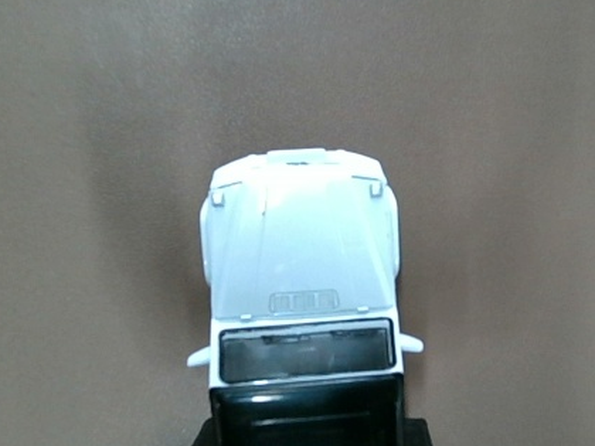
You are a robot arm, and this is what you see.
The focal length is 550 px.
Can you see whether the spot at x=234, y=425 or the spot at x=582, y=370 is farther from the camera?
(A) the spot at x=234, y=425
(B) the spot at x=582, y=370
B
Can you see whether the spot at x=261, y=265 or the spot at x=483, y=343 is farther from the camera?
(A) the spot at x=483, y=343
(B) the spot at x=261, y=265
A
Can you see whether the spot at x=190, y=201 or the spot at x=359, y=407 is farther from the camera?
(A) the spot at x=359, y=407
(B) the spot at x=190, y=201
B
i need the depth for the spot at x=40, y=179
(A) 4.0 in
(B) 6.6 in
B
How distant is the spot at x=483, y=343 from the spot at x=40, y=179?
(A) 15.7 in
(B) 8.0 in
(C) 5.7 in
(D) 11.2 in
C
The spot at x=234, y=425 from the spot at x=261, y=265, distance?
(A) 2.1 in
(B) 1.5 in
B
